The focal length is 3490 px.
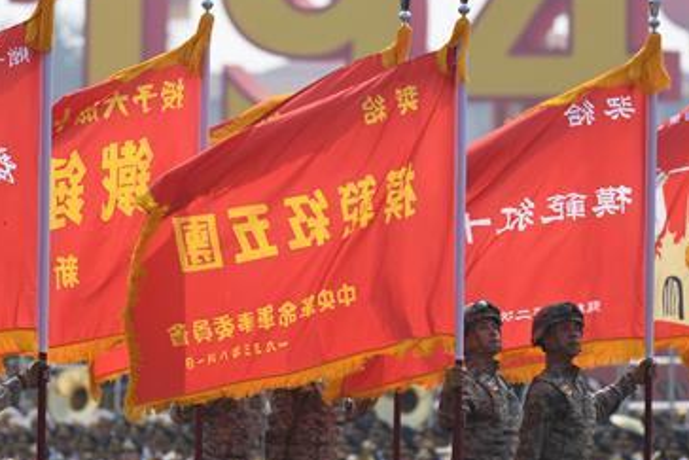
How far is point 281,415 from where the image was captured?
18.1 metres

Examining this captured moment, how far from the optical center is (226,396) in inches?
641

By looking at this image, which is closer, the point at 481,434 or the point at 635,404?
the point at 481,434

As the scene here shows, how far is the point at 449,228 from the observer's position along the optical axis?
54.7ft

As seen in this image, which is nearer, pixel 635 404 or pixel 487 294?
pixel 487 294

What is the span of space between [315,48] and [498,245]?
4057 centimetres

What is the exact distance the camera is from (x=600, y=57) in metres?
58.4

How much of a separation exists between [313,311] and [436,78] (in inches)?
53.8

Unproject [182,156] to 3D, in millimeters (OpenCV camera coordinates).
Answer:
(-867, -395, 18662)

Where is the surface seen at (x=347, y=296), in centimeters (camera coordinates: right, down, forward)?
(1, 31, 1642)

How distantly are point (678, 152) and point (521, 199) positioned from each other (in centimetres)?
223

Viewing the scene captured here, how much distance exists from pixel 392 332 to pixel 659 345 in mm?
3685

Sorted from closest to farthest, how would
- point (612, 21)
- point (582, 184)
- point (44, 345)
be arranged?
1. point (44, 345)
2. point (582, 184)
3. point (612, 21)

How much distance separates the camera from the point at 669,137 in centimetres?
2045

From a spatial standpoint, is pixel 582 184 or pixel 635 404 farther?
pixel 635 404

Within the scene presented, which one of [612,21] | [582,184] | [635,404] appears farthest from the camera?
[612,21]

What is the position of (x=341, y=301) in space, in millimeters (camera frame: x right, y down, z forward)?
(-13, 338, 16407)

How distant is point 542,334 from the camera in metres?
17.0

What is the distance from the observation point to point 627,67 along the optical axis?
18.3 m

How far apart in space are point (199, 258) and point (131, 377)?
0.64 m

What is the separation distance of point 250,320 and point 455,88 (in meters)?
1.62

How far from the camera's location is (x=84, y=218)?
59.6 ft

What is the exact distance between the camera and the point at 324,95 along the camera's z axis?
16.9m
